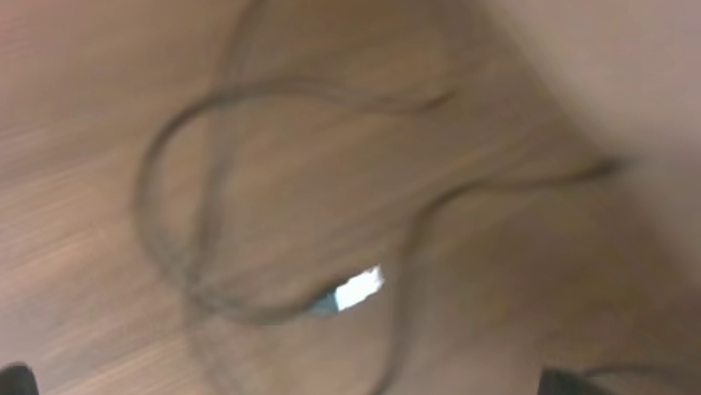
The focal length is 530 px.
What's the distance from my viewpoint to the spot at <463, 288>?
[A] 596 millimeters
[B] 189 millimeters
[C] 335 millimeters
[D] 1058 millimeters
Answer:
[C] 335 millimeters
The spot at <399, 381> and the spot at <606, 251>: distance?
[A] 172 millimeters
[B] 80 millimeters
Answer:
[A] 172 millimeters
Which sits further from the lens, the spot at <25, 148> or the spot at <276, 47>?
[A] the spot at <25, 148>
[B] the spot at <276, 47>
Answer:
[B] the spot at <276, 47>
